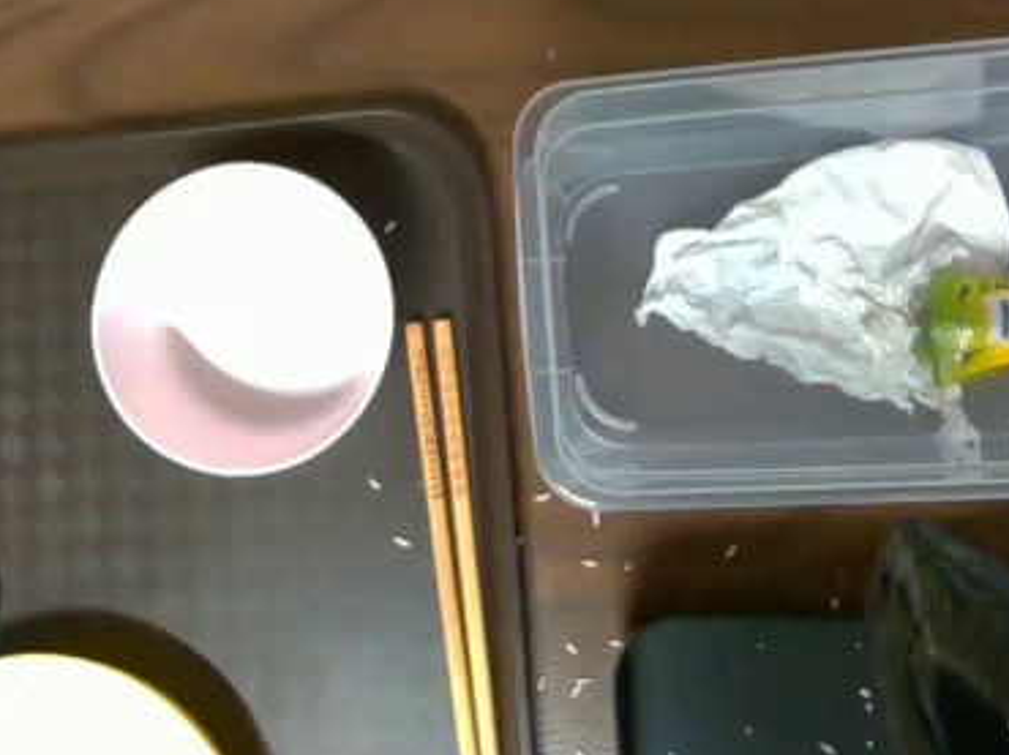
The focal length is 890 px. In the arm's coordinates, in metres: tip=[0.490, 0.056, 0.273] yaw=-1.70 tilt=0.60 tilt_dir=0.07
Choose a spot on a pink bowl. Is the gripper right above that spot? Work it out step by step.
Pink bowl: at (244, 287)
Where the gripper would land: (513, 459)
Error right in the picture: about -0.114 m
Error up in the picture: about 0.070 m
Picture right, in the arm's axes = (cos(yaw), sin(yaw)) = (cos(-1.70), sin(-1.70)) = (-0.129, -0.992)
Picture up, in the arm's axes = (-sin(yaw), cos(yaw)) = (0.992, -0.129)
Move = error right * picture right + error up * picture up = -0.114 * (-0.129, -0.992) + 0.070 * (0.992, -0.129) = (0.084, 0.104) m
Target = tip + move = (0.490, 0.056) + (0.084, 0.104) = (0.574, 0.160) m
Distance to move = sqrt(0.084^2 + 0.104^2) = 0.134 m
Lined up (within 0.02 m)? 0.134 >= 0.02, so no
